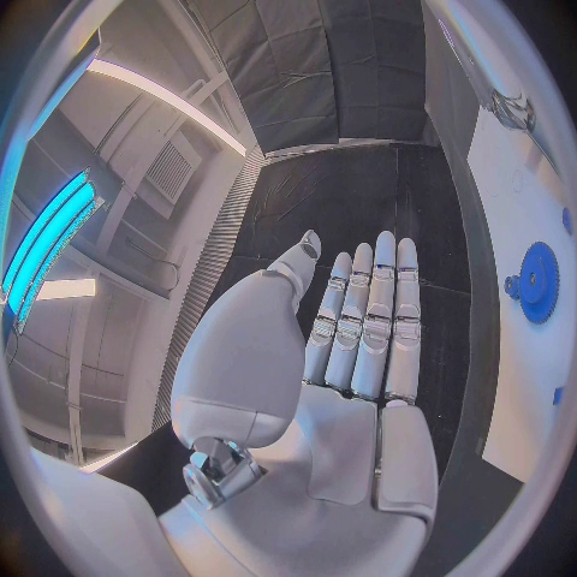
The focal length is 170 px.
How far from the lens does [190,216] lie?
1601 mm

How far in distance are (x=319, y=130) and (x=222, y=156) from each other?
5.122 ft

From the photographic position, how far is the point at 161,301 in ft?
4.369

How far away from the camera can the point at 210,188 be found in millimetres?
1685

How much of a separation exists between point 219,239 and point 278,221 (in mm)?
617

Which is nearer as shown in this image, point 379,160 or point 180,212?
point 379,160

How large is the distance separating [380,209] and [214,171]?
2.034m

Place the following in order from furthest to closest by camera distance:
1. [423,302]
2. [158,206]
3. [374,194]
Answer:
[158,206] > [374,194] > [423,302]

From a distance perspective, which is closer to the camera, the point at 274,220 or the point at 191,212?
the point at 274,220

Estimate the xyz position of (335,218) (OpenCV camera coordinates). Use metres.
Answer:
(0.246, -0.317, 0.835)

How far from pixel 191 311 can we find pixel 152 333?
59.1 centimetres

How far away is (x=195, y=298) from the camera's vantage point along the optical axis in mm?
1234

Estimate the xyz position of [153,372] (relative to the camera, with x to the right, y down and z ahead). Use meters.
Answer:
(-1.295, 0.614, 1.141)

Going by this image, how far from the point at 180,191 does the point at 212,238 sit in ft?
2.849

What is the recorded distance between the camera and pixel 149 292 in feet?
4.131

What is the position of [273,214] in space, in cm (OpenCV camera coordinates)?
(-12.0, -42.5, 108.5)

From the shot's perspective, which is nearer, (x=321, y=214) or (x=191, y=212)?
(x=321, y=214)

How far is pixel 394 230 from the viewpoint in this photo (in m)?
0.659

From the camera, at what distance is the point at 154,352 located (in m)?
1.195

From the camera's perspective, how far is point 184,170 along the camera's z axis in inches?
61.99

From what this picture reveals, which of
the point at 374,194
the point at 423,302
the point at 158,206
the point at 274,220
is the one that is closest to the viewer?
the point at 423,302

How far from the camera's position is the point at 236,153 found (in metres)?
1.798

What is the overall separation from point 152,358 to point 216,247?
108.9 centimetres
